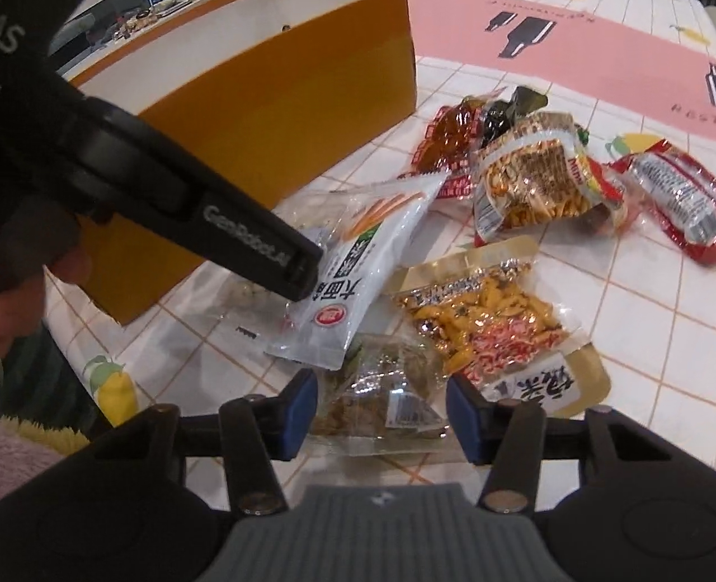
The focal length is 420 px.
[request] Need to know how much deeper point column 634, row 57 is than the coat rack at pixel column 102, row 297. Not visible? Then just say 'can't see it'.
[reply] can't see it
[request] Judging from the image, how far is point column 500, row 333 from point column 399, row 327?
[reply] approx. 5.6 cm
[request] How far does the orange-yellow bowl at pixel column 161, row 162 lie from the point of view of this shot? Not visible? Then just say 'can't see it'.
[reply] can't see it
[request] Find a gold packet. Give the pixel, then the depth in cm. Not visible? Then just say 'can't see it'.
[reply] column 497, row 331, 21.2 cm
